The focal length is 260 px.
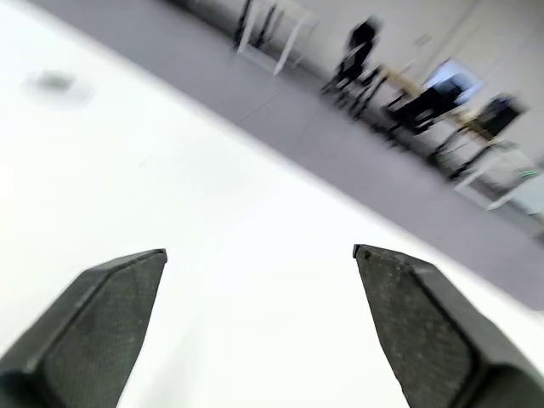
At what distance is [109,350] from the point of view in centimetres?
6.6

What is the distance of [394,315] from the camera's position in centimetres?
7.4

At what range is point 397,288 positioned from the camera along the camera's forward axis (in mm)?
73

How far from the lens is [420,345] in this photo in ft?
0.208

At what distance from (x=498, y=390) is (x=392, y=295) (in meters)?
0.031

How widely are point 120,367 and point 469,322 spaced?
8.7cm

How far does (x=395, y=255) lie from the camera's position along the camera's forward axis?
7.8 cm

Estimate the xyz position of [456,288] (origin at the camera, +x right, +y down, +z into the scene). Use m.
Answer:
(0.045, 0.015, 0.062)

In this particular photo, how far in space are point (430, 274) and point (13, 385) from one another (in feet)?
0.296

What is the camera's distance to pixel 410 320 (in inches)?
2.63

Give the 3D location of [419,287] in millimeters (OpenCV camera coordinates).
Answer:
(37, 15, 64)

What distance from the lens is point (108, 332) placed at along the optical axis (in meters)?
0.066

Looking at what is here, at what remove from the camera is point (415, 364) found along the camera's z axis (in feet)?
0.214

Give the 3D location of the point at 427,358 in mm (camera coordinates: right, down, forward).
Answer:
(38, 32, 61)

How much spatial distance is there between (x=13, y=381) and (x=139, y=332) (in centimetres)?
4.0

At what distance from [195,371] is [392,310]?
0.157 meters

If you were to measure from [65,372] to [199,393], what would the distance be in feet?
0.481

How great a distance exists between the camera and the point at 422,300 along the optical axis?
6.2cm
